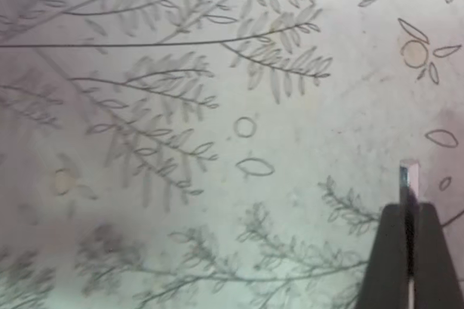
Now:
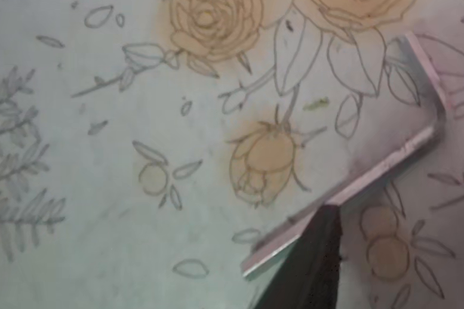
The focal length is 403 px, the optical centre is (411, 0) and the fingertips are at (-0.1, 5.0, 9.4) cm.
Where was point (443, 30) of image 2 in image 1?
out of view
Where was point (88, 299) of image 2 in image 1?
[343, 148]
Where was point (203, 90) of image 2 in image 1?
out of view
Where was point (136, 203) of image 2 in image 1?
[396, 72]
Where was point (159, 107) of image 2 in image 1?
out of view
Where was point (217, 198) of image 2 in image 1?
out of view
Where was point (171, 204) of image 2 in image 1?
[428, 78]
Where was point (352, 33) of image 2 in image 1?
out of view
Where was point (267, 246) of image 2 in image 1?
out of view
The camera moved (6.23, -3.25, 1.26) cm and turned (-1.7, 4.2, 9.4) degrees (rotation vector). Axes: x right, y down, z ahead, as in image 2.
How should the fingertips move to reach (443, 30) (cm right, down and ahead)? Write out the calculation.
In image 1: out of view, so can't triangulate
Depth by eye ≈ 10.4 cm
Right of the camera = (x - centre x) · depth / focal length = (443 - 411) · 10.4 / 403 = 0.8 cm
Down from the camera = (y - centre y) · depth / focal length = (30 - 0) · 10.4 / 403 = 0.8 cm
Offset = (right, down, depth) - fingertips = (0.8, 0.8, 10.4) - (-0.1, 5.0, 9.4) = (0.9, -4.2, 1.0) cm
Between the fingers? no
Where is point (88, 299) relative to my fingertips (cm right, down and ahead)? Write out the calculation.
In image 1: (343, 148)
Lens distortion: small
Corrected for the turn = (343, 148) rotated by (1.7, -4.2, -9.4) degrees = (338, 148)
Disparity in x = 338 - 88 = 250 px
Pixels from centre = 338 - 411 = -73 px
Depth = (focal length · move right - pixels from centre · move ahead) / disparity = (403 · 6.23 - (-73) · 1.26) / 250 = (2510.69 - (-91.98)) / 250 = 2602.67 / 250 = 10.4 cm
Right of the camera ≈ -8.4 cm
Down from the camera ≈ 7.3 cm
Offset = (right, down, depth) - fingertips = (-8.4, 7.3, 10.4) - (-0.1, 5.0, 9.4) = (-8.3, 2.3, 1.0) cm
Between the fingers? no
